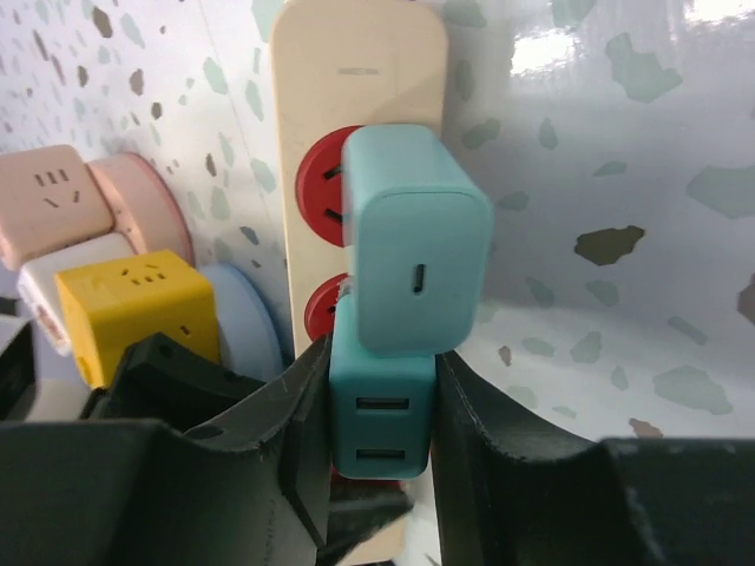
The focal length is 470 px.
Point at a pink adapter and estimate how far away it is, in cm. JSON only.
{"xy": [145, 209], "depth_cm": 28.2}
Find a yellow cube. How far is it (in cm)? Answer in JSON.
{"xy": [119, 301], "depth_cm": 21.4}
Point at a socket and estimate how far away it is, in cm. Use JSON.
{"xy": [53, 209], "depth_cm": 27.0}
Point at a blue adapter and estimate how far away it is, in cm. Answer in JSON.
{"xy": [418, 230], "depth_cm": 8.9}
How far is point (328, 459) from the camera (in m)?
0.122
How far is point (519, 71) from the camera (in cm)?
12.8
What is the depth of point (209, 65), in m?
0.216
